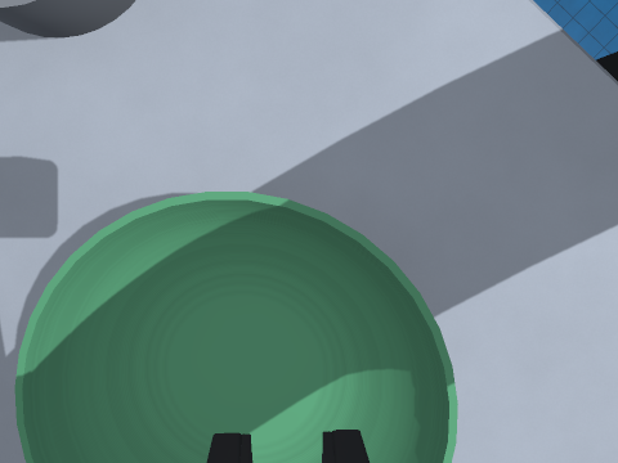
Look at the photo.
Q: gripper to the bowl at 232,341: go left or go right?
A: left
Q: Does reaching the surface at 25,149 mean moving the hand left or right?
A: left
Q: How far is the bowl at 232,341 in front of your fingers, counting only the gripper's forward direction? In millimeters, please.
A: 114 millimeters
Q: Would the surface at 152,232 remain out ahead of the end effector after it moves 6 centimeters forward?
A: yes
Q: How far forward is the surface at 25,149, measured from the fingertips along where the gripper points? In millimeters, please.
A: 156 millimeters
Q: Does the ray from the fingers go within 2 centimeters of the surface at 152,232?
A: no
